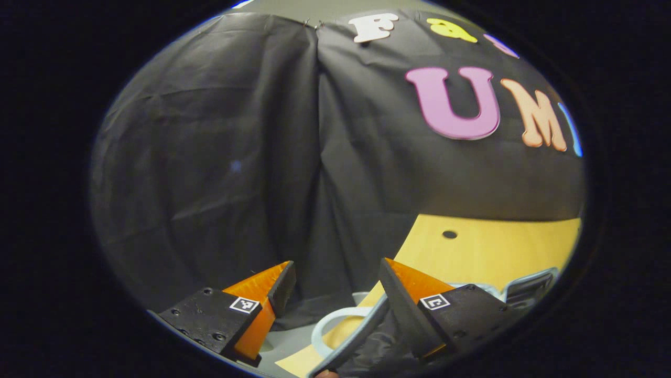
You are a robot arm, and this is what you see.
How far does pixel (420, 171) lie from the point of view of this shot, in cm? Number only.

53.7

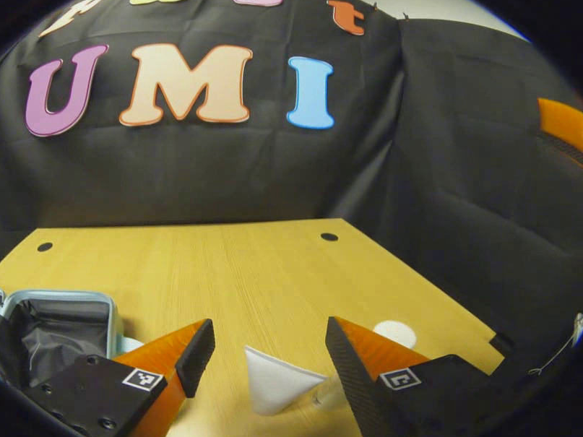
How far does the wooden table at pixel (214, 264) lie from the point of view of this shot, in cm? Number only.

48.4

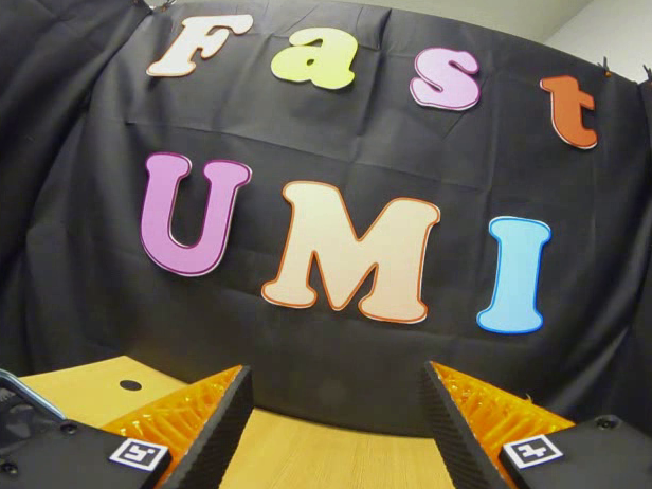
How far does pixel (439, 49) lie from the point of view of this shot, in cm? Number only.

81.9

